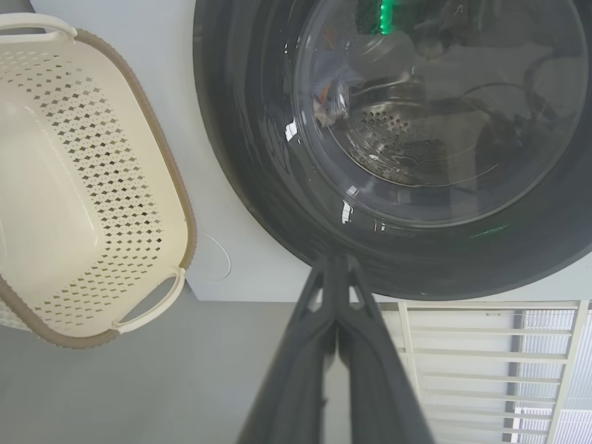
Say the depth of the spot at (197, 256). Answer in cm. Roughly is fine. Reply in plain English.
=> The depth is 57 cm.
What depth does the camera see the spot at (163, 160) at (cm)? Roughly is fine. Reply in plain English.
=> Around 46 cm.
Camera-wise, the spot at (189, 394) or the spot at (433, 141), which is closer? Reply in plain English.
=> The spot at (433, 141) is closer to the camera.
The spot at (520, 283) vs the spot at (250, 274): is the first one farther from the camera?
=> no
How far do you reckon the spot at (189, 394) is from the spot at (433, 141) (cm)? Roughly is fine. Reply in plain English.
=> It's about 59 cm.
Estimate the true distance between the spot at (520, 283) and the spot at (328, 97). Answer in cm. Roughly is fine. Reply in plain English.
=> Somewhere around 30 cm.
